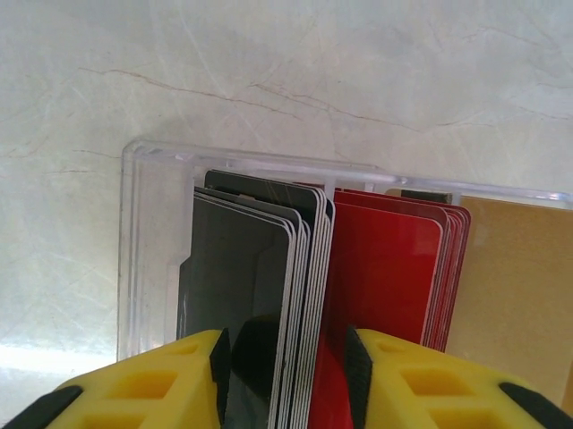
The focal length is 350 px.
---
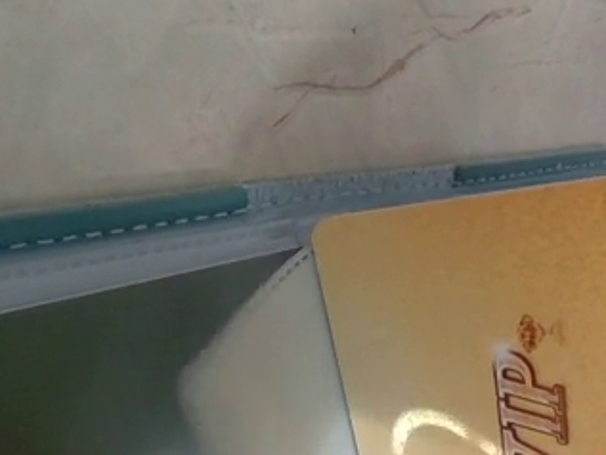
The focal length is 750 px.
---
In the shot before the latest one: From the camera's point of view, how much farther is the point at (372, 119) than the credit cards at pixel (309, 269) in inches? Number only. 2.5
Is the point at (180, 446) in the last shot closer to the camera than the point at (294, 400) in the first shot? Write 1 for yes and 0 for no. 0
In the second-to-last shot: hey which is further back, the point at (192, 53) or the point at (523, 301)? point at (192, 53)
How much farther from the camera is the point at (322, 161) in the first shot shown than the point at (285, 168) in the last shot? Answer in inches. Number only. 1.0
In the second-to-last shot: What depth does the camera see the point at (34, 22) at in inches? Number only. 4.0
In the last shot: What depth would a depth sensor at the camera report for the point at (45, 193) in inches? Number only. 3.6
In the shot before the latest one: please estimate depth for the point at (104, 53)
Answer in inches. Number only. 4.3
